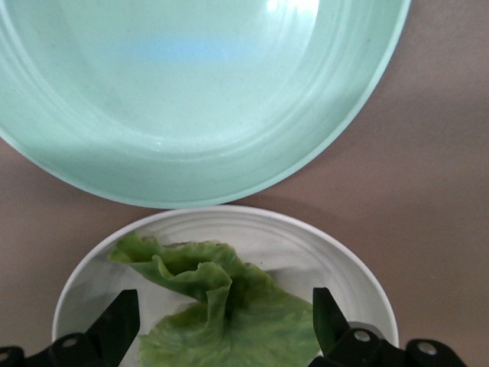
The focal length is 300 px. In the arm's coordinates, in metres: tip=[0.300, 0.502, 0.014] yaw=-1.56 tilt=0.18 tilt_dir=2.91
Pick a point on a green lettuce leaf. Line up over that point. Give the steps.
Green lettuce leaf: pixel (245, 323)
Going straight down, the gripper lands at: (226, 292)
Gap right in the image: about 0.010 m
Gap up in the image: about -0.017 m
Image right, in the arm's axes = (cos(yaw), sin(yaw)) = (cos(-1.56), sin(-1.56)) = (0.011, -1.000)
Image up, in the arm's axes = (-sin(yaw), cos(yaw)) = (1.000, 0.011)
Move = gap right * image right + gap up * image up = 0.010 * (0.011, -1.000) + (-0.017) * (1.000, 0.011) = (-0.017, -0.010) m
Goal = tip + move = (0.300, 0.502) + (-0.017, -0.010) = (0.283, 0.492) m
Length of the move = sqrt((-0.017)^2 + (-0.010)^2) = 0.01972 m
Lined up before moving (within 0.02 m)? 0.01972 < 0.02, so yes
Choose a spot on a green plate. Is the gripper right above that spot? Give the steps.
Green plate: pixel (163, 103)
Going straight down, the gripper lands at: (226, 292)
Gap right in the image: about -0.028 m
Gap up in the image: about 0.100 m
Image right, in the arm's axes = (cos(yaw), sin(yaw)) = (cos(-1.56), sin(-1.56)) = (0.011, -1.000)
Image up, in the arm's axes = (-sin(yaw), cos(yaw)) = (1.000, 0.011)
Move = gap right * image right + gap up * image up = -0.028 * (0.011, -1.000) + 0.100 * (1.000, 0.011) = (0.100, 0.029) m
Goal = tip + move = (0.300, 0.502) + (0.100, 0.029) = (0.400, 0.531) m
Length of the move = sqrt(0.100^2 + 0.029^2) = 0.104 m
Lined up (within 0.02 m)? 0.104 >= 0.02, so no
